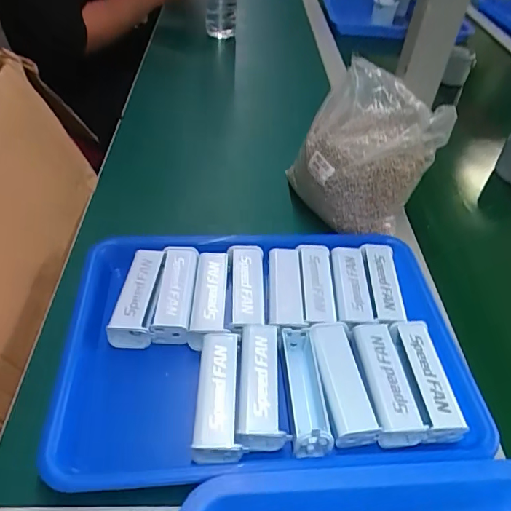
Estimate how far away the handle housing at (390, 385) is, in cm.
40.0
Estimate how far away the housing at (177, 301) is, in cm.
45.7
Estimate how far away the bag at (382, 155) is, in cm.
54.3
